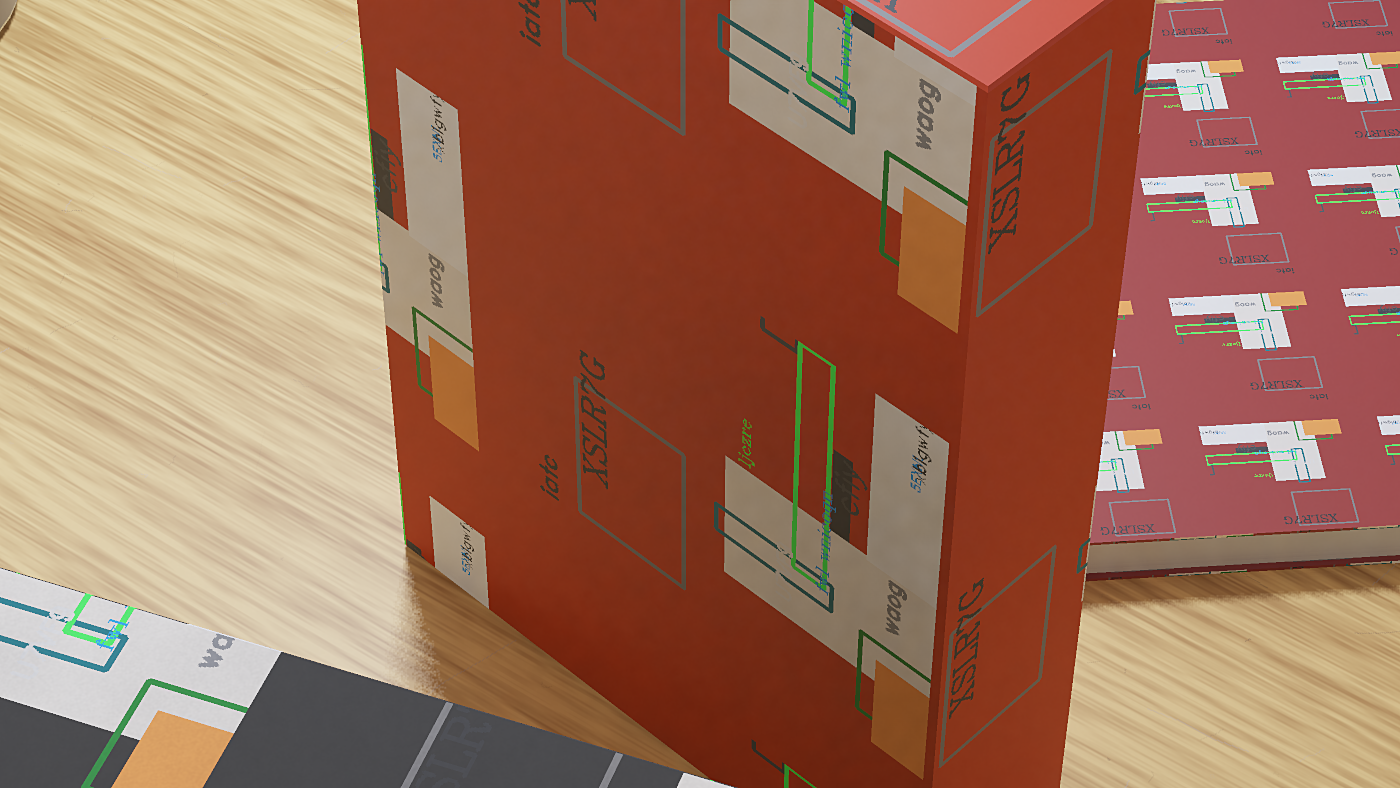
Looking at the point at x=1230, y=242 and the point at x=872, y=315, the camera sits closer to the point at x=872, y=315.
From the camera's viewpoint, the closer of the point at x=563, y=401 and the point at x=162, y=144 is the point at x=563, y=401.
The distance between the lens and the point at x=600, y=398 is 87.3 cm.
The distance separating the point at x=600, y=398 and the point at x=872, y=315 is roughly 12.1 cm.
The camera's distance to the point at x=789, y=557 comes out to 85.0 cm.
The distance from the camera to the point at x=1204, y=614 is 98.0 cm.
